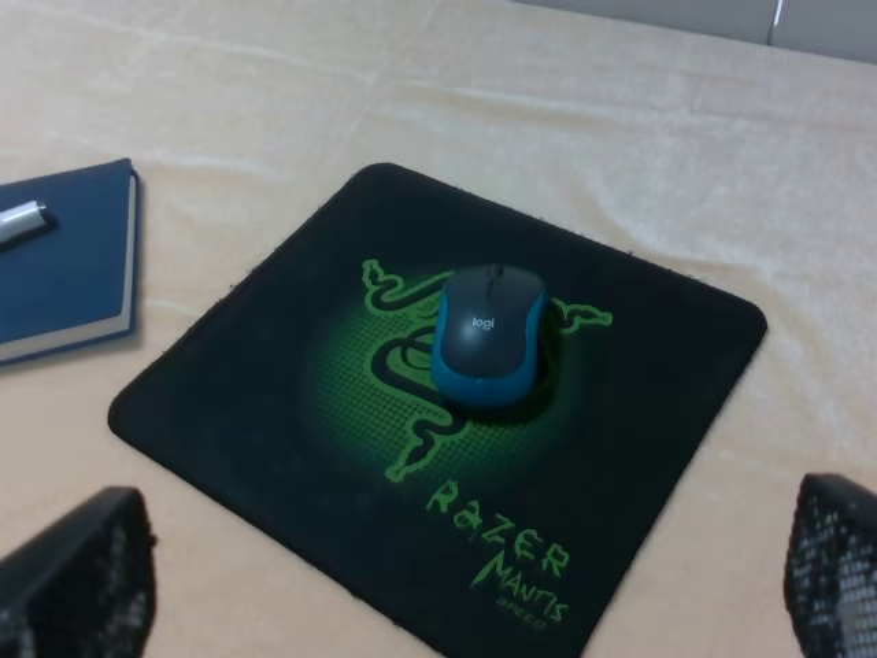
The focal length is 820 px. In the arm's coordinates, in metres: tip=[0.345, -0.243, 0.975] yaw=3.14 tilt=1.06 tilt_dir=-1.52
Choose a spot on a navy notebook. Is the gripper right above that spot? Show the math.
Navy notebook: pixel (69, 281)
Where the gripper would land: below the picture
Offset right in the picture ~ -0.245 m
Offset up in the picture ~ 0.284 m
Picture right, in the arm's axes = (cos(yaw), sin(yaw)) = (cos(3.14), sin(3.14)) = (-1.000, 0.002)
Picture up, in the arm's axes = (-sin(yaw), cos(yaw)) = (-0.002, -1.000)
Move = offset right * picture right + offset up * picture up = -0.245 * (-1.000, 0.002) + 0.284 * (-0.002, -1.000) = (0.244, -0.284) m
Goal = tip + move = (0.345, -0.243) + (0.244, -0.284) = (0.589, -0.527) m
Distance to move = sqrt(0.244**2 + (-0.284)**2) = 0.374 m
Lined up (within 0.02 m)? 0.374 >= 0.02, so no
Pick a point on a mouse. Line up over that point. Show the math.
Mouse: pixel (491, 305)
Where the gripper would land: below the picture
Offset right in the picture ~ 0.004 m
Offset up in the picture ~ 0.226 m
Picture right, in the arm's axes = (cos(yaw), sin(yaw)) = (cos(3.14), sin(3.14)) = (-1.000, 0.002)
Picture up, in the arm's axes = (-sin(yaw), cos(yaw)) = (-0.002, -1.000)
Move = offset right * picture right + offset up * picture up = 0.004 * (-1.000, 0.002) + 0.226 * (-0.002, -1.000) = (-0.004, -0.226) m
Goal = tip + move = (0.345, -0.243) + (-0.004, -0.226) = (0.341, -0.469) m
Distance to move = sqrt((-0.004)**2 + (-0.226)**2) = 0.226 m
Lined up already (within 0.02 m)? 0.226 >= 0.02, so no
